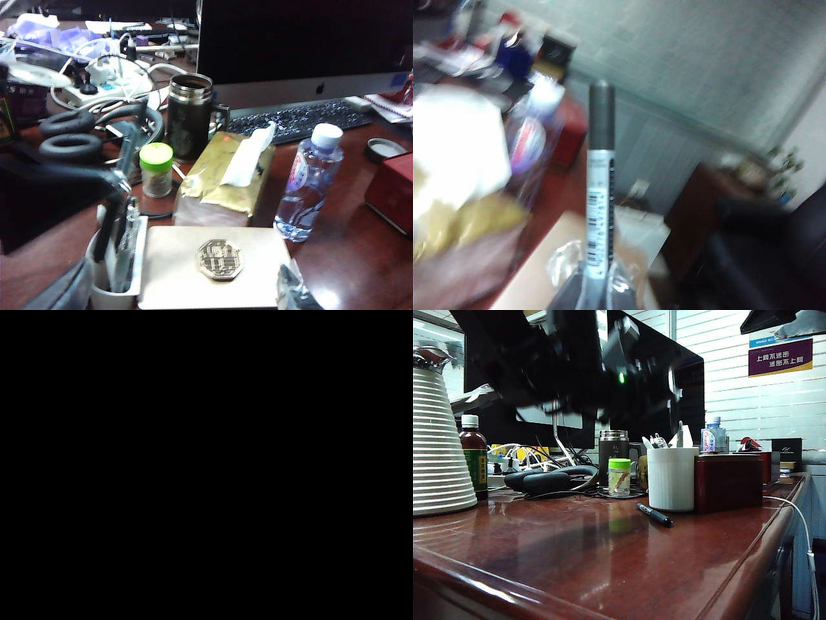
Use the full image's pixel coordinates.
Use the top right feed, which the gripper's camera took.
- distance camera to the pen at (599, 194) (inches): 3.7
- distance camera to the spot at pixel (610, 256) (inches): 3.8
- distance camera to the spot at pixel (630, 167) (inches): 57.3
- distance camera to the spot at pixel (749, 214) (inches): 43.0
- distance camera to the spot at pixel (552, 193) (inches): 18.3
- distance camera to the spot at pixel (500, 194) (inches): 10.3
